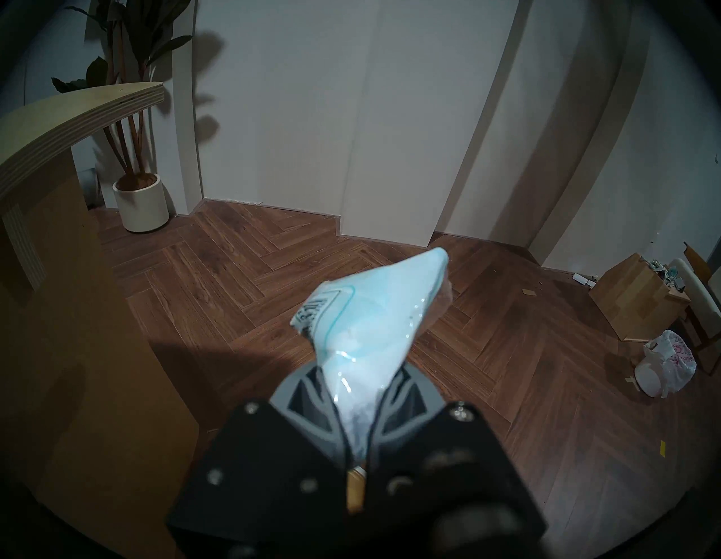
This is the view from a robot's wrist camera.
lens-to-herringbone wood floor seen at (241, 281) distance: 107 centimeters
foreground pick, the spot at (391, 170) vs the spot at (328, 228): the spot at (391, 170)
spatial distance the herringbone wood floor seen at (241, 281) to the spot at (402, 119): 93 centimeters
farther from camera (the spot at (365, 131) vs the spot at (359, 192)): the spot at (359, 192)
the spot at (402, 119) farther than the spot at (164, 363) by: 34 centimeters
